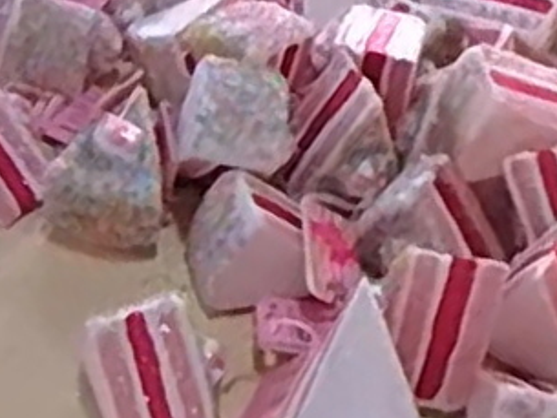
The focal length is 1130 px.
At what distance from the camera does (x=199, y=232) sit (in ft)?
2.046

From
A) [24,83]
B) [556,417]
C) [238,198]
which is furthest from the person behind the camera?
[24,83]

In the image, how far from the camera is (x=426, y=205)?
0.621 meters

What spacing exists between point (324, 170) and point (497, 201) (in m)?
0.103

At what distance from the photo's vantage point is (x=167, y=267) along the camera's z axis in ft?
2.141

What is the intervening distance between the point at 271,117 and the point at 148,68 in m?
0.107

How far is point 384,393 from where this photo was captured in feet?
1.726

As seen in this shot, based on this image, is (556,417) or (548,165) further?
(548,165)

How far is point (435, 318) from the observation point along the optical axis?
568mm

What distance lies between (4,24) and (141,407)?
0.981 ft

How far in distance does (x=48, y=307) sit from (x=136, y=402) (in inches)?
4.26

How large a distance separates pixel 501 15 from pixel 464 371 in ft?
0.908

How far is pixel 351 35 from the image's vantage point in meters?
0.671

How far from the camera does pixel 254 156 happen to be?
0.619 metres

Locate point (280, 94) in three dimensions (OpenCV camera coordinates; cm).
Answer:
(0.1, -6.6, 64.5)

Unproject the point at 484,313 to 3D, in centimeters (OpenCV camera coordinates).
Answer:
(10.0, 5.1, 56.5)

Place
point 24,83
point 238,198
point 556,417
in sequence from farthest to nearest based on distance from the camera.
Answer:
point 24,83
point 238,198
point 556,417

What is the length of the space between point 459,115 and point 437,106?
0.130 feet

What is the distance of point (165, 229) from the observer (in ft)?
2.183

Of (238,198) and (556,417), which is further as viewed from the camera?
(238,198)

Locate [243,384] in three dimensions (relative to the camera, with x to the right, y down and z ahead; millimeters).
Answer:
(-19, 93, 604)

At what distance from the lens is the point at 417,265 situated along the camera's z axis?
56.1 centimetres
